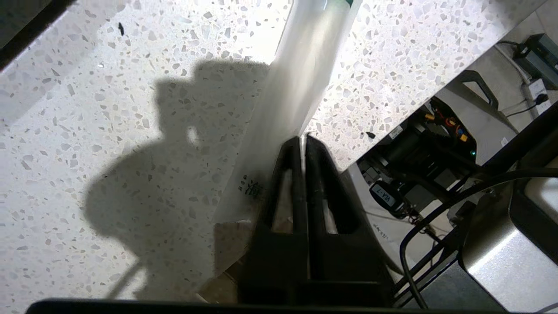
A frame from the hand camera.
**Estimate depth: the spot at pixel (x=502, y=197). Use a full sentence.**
The estimated depth of the spot at pixel (x=502, y=197) from the camera is 25.1cm.

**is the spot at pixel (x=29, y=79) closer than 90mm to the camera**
no

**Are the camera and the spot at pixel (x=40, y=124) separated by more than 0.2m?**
no

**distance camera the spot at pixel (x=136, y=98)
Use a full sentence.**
The camera is separated from the spot at pixel (x=136, y=98) by 15.3cm.

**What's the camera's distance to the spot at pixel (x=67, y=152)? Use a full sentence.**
From the viewpoint of this photo, the spot at pixel (x=67, y=152) is 15.6cm away.

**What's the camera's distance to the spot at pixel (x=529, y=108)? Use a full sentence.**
The spot at pixel (x=529, y=108) lies at roughly 111.0cm from the camera.

